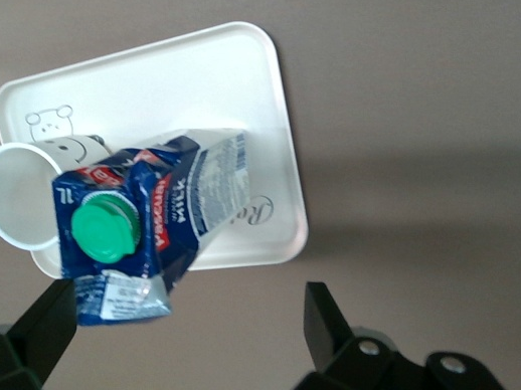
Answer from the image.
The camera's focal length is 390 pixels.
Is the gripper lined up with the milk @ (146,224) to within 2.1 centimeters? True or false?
False
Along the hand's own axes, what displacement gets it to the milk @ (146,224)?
Left by 2.4 centimeters; up by 2.2 centimeters; forward by 2.4 centimeters
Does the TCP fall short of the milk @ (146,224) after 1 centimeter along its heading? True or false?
True
